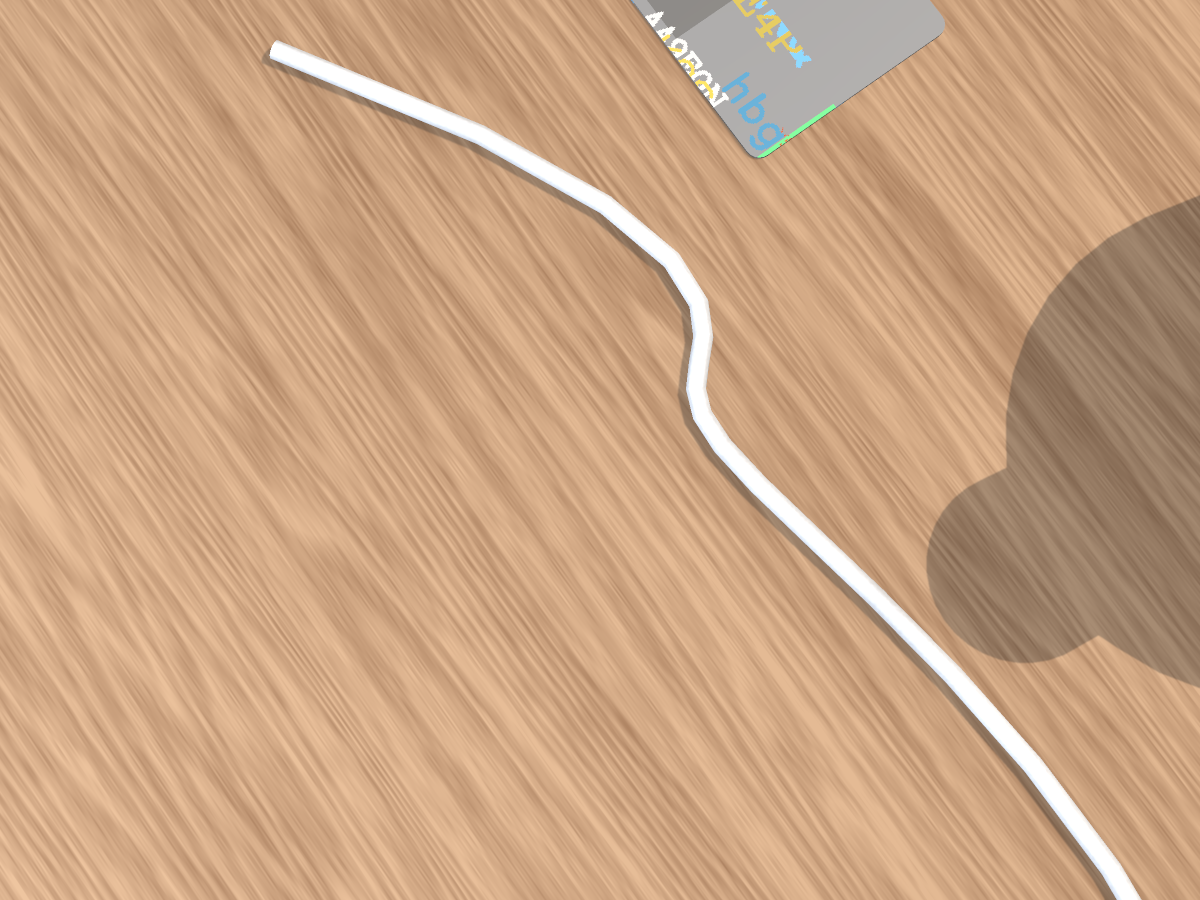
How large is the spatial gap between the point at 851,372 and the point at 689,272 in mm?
41

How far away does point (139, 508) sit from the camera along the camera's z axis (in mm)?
384

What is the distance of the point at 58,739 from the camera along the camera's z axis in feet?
1.235

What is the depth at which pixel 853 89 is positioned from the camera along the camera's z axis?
1.308 ft

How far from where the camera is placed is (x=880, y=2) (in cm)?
40.2

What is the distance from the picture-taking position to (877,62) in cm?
40.0

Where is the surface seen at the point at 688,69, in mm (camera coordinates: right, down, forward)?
(20, -84, 399)

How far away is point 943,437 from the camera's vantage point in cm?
38.7

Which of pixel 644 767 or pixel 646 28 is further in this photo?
pixel 646 28

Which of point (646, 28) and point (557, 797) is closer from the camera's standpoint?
point (557, 797)

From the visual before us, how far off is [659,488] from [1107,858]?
120mm

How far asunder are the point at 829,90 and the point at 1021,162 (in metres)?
0.045

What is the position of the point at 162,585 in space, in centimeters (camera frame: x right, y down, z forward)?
(-9.3, 2.9, 38.2)

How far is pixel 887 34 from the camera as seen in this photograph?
15.77 inches

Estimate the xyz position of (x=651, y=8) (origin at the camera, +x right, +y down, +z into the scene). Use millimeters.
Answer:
(11, -98, 401)

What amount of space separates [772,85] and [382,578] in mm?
138

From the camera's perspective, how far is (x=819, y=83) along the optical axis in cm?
39.9

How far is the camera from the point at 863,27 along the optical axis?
401mm

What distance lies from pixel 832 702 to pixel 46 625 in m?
0.167
